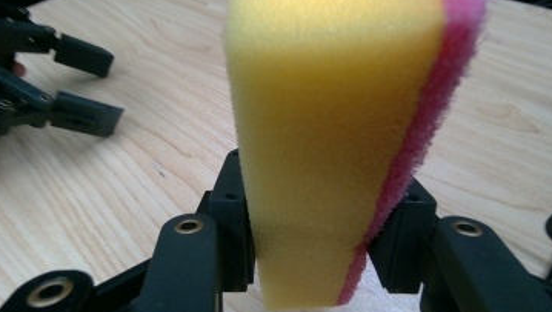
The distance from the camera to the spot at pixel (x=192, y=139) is 9.2 in.
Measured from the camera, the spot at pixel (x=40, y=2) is 17.4 in away.
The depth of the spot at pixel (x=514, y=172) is 7.6 in.
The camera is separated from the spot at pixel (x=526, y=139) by 8.2 in.
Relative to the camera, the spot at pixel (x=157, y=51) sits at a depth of 12.5 in.
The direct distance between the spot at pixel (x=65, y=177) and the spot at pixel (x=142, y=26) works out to 7.8 in.
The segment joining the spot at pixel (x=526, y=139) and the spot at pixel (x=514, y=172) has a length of 1.3 in.
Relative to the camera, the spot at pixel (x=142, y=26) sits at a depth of 13.8 in.
